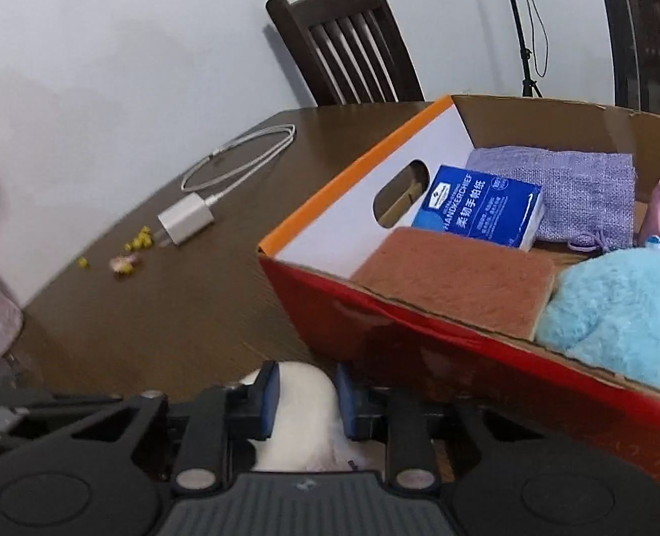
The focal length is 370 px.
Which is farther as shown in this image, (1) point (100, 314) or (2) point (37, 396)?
(1) point (100, 314)

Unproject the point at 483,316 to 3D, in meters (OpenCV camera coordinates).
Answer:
(0.066, 0.021, 0.151)

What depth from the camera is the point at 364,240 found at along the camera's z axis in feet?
0.695

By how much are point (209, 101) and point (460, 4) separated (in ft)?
3.960

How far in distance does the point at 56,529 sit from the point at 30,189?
584 millimetres

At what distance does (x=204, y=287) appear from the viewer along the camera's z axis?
29.9 centimetres

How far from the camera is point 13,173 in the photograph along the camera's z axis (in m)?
0.391

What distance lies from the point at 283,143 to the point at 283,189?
15.2cm

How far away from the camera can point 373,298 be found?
130 mm

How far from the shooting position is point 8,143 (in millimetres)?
372

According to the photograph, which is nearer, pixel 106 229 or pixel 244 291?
pixel 244 291

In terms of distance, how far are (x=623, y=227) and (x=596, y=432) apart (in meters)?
0.142

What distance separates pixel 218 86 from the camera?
2.000 feet

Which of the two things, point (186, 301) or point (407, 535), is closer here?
point (407, 535)

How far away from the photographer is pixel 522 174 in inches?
8.61

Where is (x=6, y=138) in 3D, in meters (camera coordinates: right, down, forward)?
(-0.467, -0.199, 0.367)

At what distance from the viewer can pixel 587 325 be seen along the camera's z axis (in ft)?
0.406

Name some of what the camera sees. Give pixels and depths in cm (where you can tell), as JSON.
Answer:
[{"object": "brown sponge", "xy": [452, 276], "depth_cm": 17.3}, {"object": "blue handkerchief pack", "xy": [478, 206], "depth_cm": 20.6}, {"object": "box", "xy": [407, 321], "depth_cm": 12.2}, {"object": "lilac pouch", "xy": [573, 186], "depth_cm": 19.3}, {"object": "light blue fluffy ball", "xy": [623, 316], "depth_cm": 11.1}, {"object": "white sponge", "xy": [302, 417]}]
